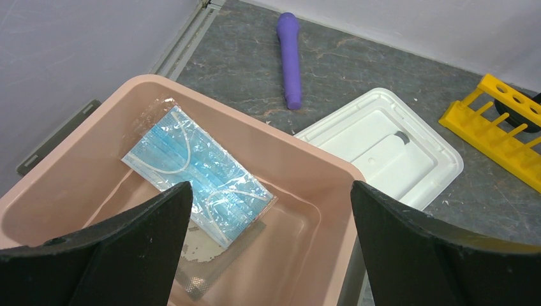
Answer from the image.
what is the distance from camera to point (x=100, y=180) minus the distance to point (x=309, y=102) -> approx. -209 millimeters
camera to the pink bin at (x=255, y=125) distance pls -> approx. 300 millimeters
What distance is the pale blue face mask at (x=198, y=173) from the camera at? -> approx. 349 millimeters
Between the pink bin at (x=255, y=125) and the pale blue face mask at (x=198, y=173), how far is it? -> approx. 106 millimeters
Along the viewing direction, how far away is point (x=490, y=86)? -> approx. 491 millimeters
